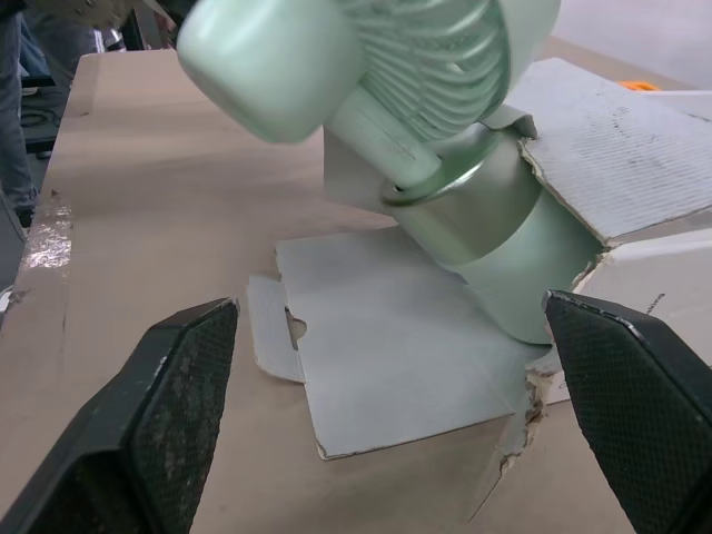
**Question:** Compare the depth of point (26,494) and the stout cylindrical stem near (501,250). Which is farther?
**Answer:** Of point (26,494) and the stout cylindrical stem near (501,250), the camera is farther from the stout cylindrical stem near (501,250).

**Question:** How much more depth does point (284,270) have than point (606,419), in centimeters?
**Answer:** The difference in camera distance, point (284,270) minus point (606,419), is 17.3 cm.

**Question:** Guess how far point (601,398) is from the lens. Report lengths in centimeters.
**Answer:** Point (601,398) sits 7.9 cm from the camera.

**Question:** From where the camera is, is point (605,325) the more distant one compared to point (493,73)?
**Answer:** No.

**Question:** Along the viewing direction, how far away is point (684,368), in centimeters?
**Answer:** The estimated depth of point (684,368) from the camera is 6.3 cm.

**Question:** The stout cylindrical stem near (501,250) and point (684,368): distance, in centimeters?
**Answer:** Between the stout cylindrical stem near (501,250) and point (684,368), the distance is 11.6 cm.

